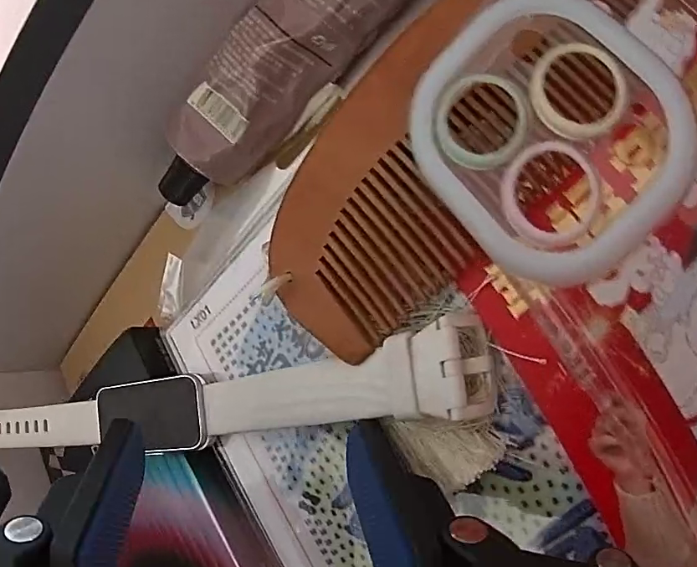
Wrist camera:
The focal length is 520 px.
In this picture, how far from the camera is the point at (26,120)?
12.5 cm
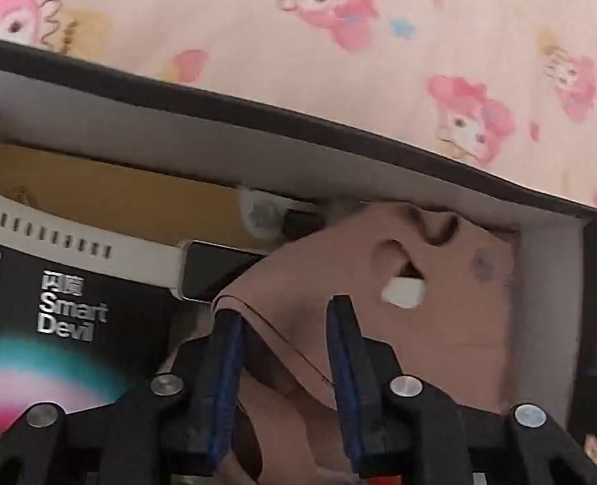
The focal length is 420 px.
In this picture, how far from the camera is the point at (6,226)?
11.1 cm
